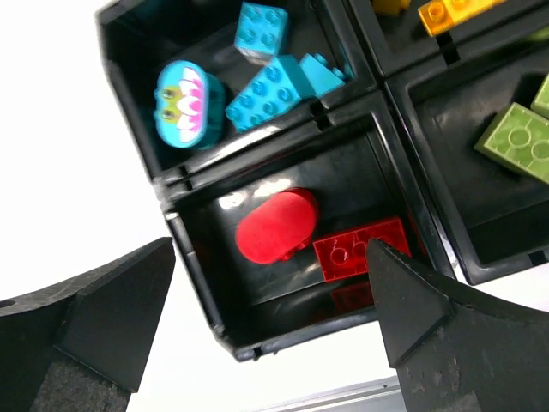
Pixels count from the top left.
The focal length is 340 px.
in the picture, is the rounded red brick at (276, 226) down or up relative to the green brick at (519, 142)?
Down.

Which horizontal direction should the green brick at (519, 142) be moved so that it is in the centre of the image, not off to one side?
Left.

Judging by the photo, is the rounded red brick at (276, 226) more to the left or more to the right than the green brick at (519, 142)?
Left.

